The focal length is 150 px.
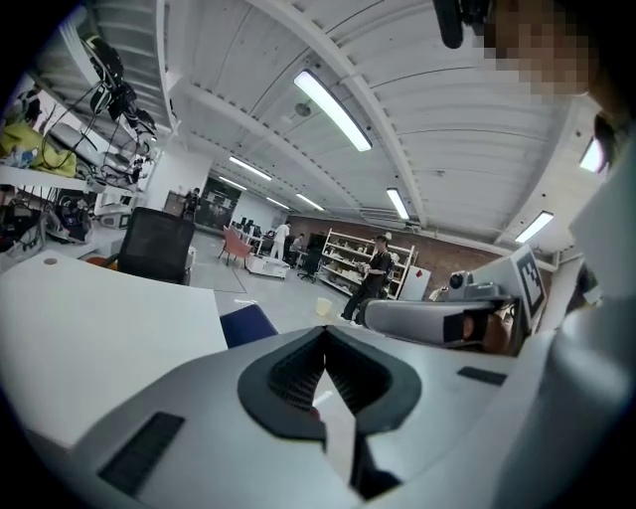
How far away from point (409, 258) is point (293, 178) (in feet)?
13.233

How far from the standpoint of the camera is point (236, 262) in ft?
12.347

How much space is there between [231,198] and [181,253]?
4995 mm

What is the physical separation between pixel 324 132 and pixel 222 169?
165.32 inches

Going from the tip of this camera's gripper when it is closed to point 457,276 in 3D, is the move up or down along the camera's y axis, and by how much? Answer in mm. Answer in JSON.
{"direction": "up", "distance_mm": 27}

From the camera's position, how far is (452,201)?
232.9cm

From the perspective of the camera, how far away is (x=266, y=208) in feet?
18.066

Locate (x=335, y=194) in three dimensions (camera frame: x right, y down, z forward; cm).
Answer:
(46.0, -182.8, 442.5)

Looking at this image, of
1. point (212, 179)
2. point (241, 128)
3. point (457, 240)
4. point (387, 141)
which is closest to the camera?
point (387, 141)

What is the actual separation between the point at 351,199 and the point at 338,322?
3.401 m

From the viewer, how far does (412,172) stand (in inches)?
86.35

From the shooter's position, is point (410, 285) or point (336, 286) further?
point (336, 286)

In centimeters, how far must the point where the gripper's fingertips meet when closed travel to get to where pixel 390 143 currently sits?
231.9

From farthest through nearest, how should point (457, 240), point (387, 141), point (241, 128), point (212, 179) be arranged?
point (212, 179) > point (457, 240) > point (241, 128) > point (387, 141)

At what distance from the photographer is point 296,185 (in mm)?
4786

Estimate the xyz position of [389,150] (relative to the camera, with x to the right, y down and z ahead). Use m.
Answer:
(0.966, -1.456, 1.768)

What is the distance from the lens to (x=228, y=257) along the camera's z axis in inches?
132.70

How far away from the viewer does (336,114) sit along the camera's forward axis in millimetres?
1297

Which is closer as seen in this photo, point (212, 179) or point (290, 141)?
point (290, 141)

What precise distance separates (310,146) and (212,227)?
4.484m

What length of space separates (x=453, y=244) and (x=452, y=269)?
0.709 meters

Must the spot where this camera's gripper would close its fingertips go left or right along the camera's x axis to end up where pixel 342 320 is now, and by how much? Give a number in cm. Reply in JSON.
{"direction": "right", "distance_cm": 40.4}

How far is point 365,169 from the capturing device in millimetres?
2700

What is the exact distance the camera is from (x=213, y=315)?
0.433 meters

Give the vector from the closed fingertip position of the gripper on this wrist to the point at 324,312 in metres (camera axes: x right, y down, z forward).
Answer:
(0.064, 1.007, 2.480)

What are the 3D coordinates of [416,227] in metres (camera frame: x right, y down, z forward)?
(2.721, -0.750, 3.790)

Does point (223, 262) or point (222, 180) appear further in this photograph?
point (222, 180)
